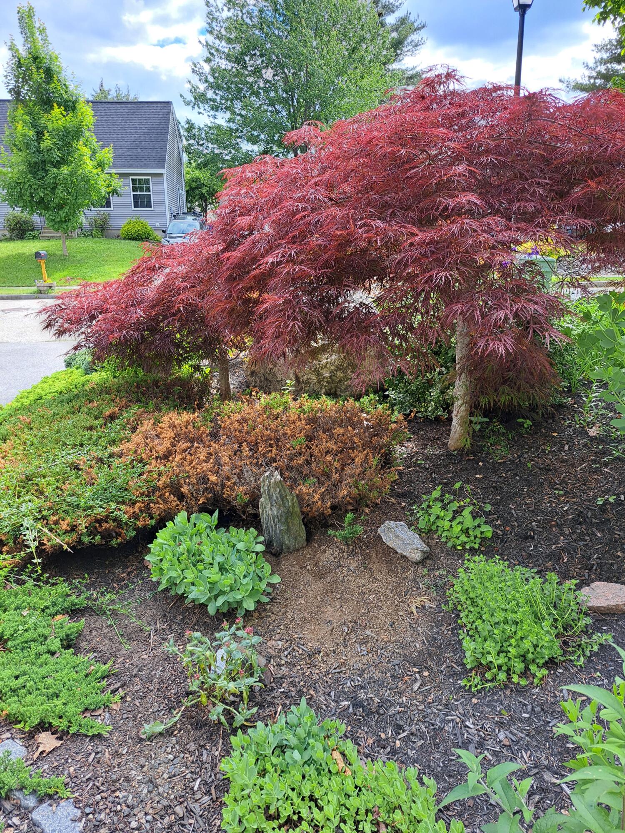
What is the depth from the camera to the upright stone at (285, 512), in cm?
276.3
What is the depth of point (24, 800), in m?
1.560
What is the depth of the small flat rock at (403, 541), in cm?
282.9
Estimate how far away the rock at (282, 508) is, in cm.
276.3
